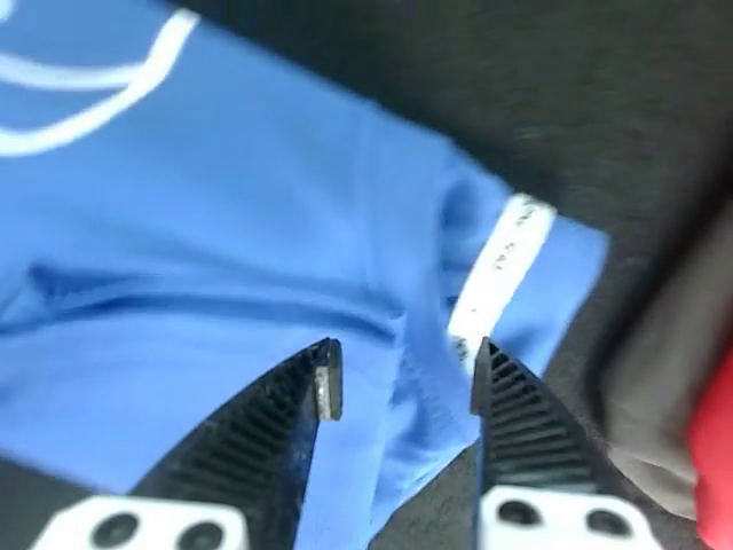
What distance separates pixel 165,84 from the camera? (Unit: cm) Roughly 13.6 centimetres from the viewpoint.
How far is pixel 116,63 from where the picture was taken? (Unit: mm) It's about 133 millimetres away.
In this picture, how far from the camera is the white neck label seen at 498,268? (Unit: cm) 15.0 centimetres or so.
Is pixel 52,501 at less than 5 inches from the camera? No
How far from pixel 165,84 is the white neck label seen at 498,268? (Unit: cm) Estimated: 10.3 centimetres.
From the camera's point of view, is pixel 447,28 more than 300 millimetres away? No
